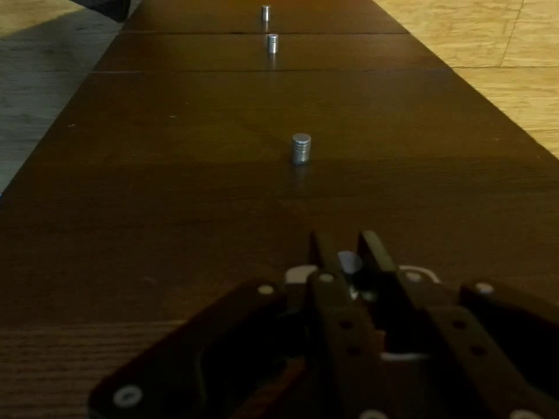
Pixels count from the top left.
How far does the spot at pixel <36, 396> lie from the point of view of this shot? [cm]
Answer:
Around 13.1 cm.
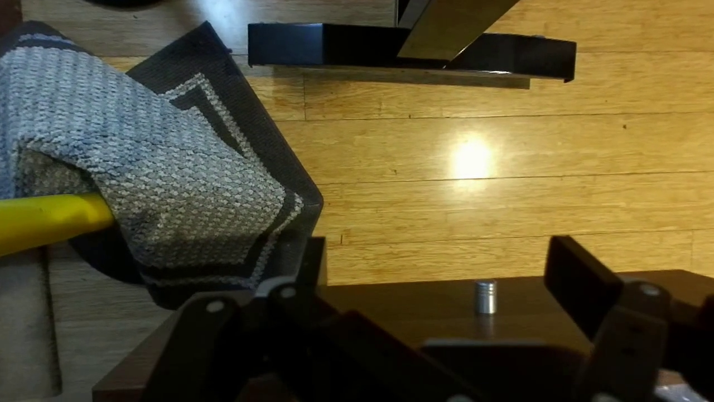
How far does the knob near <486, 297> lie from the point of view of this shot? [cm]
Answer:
Around 21.7 cm.
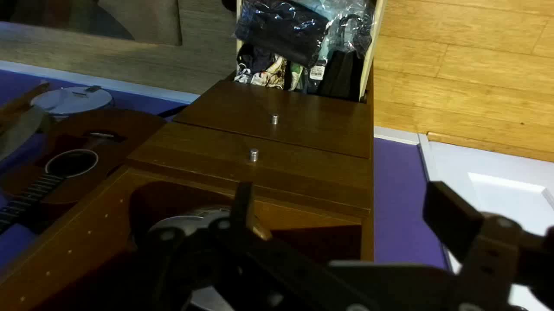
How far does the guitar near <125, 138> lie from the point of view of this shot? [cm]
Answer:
Around 93.5 cm.
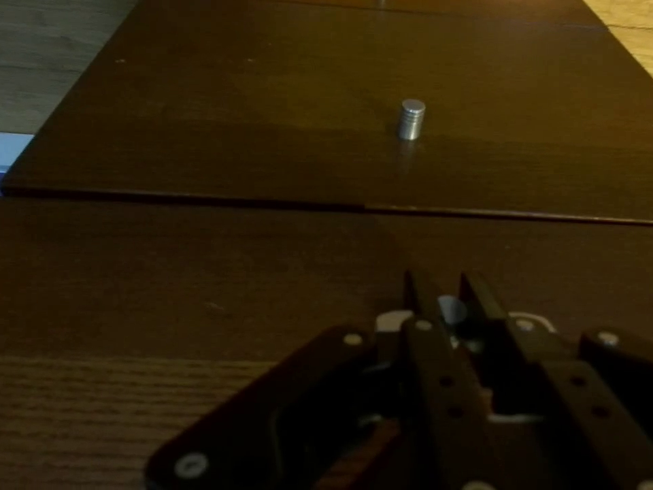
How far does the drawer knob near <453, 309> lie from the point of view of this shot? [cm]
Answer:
Around 15.2 cm.
